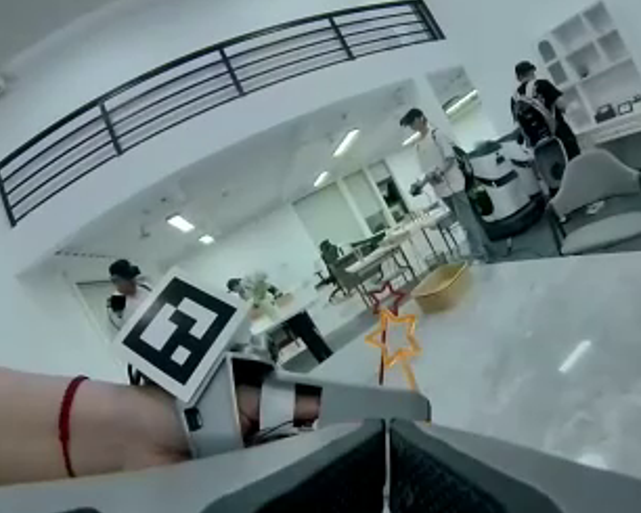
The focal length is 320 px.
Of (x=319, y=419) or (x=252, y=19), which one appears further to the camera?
(x=252, y=19)

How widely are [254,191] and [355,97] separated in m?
1.90

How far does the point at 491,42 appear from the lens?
3.13m

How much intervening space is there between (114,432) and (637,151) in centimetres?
390.1

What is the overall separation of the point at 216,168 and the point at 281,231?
1.39 m

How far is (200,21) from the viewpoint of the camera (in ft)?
11.10

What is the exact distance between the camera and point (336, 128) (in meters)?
4.22

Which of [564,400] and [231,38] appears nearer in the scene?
[564,400]

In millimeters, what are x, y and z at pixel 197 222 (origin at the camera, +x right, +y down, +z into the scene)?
(-1775, -482, 4579)

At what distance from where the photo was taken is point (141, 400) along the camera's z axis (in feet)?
0.54

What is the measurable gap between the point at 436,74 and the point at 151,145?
11.977 ft

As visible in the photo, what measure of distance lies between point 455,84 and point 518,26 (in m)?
1.41

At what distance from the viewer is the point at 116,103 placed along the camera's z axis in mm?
3219

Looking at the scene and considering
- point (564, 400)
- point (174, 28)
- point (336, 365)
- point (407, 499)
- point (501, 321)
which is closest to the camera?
point (407, 499)

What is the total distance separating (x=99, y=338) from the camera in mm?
3818

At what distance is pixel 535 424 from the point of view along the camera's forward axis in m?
0.27

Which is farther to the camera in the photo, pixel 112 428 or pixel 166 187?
pixel 166 187

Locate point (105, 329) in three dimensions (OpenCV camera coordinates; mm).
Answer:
(-2942, 950, 4007)

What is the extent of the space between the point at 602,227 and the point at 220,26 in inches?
172.07

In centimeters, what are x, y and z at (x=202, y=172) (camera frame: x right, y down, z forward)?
(-136.9, -94.9, 359.2)

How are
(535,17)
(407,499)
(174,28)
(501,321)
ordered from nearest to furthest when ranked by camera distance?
1. (407,499)
2. (501,321)
3. (535,17)
4. (174,28)

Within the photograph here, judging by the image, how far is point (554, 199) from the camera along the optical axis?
52.85 inches

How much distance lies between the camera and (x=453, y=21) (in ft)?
11.44
